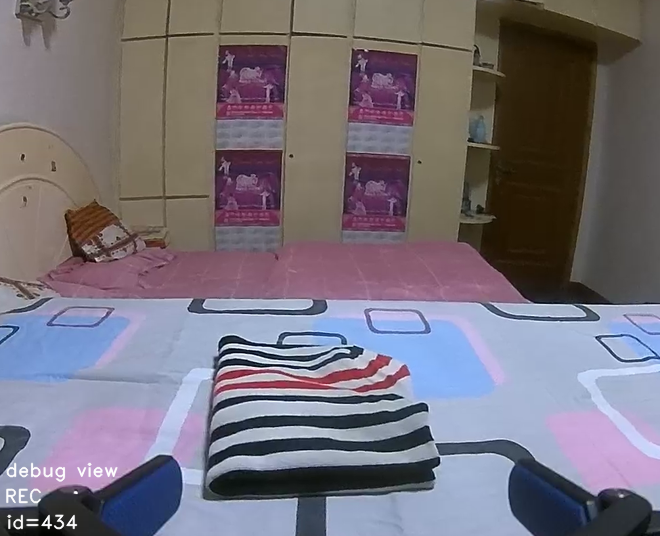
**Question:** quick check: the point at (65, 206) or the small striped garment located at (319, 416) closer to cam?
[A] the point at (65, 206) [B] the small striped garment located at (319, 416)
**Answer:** [B] the small striped garment located at (319, 416)

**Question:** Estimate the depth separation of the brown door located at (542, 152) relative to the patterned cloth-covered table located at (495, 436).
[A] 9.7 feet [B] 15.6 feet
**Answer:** [A] 9.7 feet

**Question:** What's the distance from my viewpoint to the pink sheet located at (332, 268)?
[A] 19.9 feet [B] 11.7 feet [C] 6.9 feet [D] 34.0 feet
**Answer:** [C] 6.9 feet

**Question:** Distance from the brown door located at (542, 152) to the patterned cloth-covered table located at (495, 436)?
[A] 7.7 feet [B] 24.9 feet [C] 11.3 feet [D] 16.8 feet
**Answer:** [C] 11.3 feet

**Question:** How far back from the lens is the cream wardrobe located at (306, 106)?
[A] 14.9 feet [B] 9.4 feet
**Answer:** [B] 9.4 feet

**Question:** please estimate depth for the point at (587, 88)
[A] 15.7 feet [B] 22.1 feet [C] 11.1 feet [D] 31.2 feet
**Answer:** [C] 11.1 feet

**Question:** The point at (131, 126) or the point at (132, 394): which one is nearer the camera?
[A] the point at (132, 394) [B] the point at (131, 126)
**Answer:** [A] the point at (132, 394)

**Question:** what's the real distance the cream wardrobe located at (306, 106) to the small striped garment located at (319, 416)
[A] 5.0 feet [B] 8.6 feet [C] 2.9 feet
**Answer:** [B] 8.6 feet

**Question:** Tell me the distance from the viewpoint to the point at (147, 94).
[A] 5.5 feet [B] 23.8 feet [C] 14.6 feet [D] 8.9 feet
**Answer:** [D] 8.9 feet

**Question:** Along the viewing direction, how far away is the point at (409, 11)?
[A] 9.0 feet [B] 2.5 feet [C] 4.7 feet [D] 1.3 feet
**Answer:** [A] 9.0 feet

